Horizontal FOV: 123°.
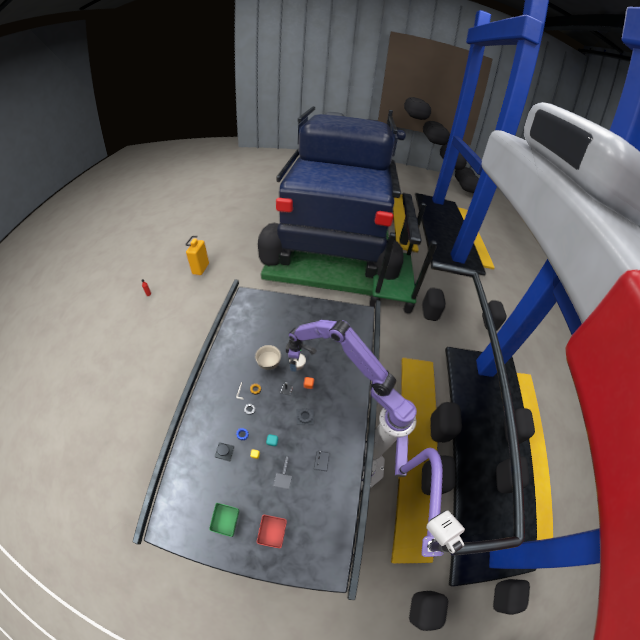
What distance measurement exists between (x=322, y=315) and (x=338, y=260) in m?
1.617

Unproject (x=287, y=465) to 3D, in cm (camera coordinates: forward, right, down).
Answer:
(118.4, -14.1, 63.0)

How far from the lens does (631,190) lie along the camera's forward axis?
69.2 cm

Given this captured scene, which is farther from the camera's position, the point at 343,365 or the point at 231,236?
the point at 231,236

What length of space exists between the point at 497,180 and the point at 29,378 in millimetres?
4593

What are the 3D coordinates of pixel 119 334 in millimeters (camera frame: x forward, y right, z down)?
(2552, -2031, 147)

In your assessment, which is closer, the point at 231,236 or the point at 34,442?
the point at 34,442

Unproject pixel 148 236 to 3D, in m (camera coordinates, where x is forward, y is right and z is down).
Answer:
(3.647, -2.437, -1.186)

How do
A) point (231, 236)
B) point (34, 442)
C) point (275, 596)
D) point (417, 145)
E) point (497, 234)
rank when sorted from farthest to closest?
point (417, 145) → point (497, 234) → point (231, 236) → point (34, 442) → point (275, 596)

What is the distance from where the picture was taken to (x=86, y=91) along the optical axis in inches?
183.61

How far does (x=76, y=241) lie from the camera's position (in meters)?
3.596

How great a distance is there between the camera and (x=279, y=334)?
5.388 feet

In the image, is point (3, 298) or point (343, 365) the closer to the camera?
point (343, 365)

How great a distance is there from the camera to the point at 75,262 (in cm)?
325.7

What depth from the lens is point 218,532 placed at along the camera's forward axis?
0.944 metres

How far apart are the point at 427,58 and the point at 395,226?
389.6 centimetres

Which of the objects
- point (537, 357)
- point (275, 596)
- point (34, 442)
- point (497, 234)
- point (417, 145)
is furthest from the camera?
point (417, 145)

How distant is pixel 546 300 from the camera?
5.515 feet

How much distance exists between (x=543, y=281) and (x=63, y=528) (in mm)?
4050

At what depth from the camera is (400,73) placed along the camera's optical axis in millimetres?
4323

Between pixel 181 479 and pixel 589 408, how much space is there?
160.4 cm

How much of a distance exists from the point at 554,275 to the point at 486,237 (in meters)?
3.091

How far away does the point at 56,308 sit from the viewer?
106.08 inches
